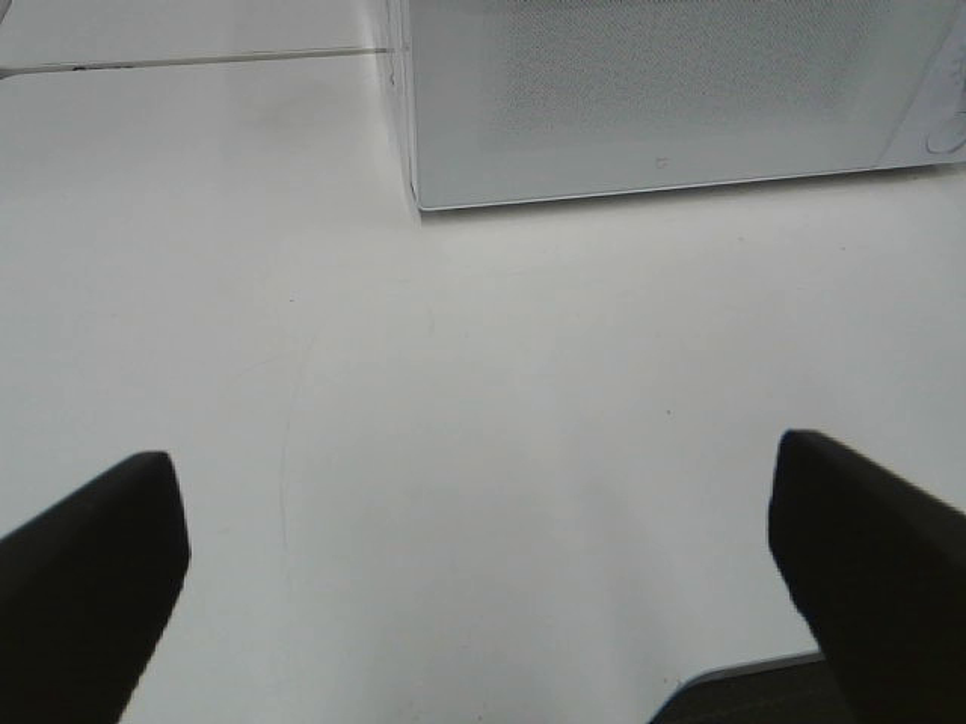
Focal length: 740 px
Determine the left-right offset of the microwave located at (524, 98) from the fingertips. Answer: right 3.3 cm
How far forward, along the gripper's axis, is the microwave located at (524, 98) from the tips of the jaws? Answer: 38.5 cm
